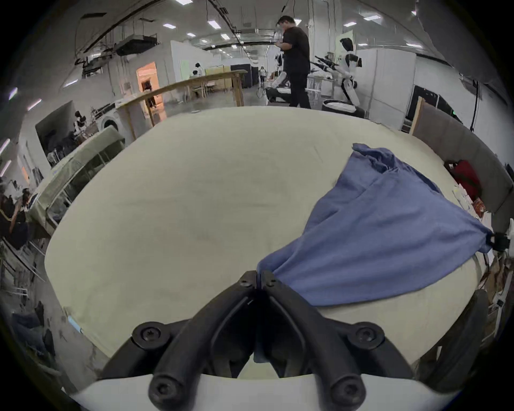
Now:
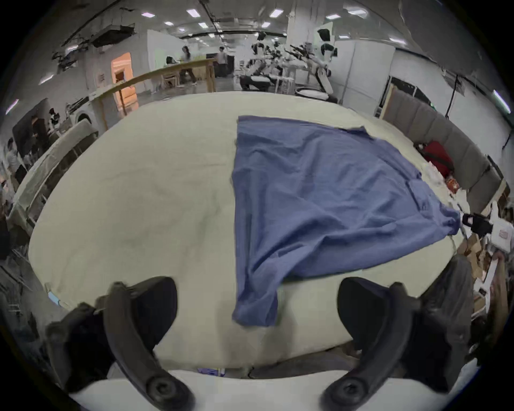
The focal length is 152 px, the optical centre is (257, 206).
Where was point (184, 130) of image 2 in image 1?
[218, 153]
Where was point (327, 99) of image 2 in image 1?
[354, 112]
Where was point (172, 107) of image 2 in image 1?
[202, 122]
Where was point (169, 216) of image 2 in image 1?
[213, 270]
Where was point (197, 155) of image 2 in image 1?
[238, 189]
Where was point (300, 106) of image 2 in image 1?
[336, 126]
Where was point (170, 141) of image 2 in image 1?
[204, 167]
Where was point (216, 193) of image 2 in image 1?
[266, 246]
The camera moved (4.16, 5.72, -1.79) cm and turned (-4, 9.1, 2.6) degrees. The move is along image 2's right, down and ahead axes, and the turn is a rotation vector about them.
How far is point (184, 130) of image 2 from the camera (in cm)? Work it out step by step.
In image 1: (218, 153)
Lens distortion: too large to triangulate
Depth by eye ≈ 37.2 cm
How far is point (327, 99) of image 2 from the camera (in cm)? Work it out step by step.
In image 1: (354, 112)
Lens distortion: too large to triangulate
Depth by eye ≈ 187.9 cm
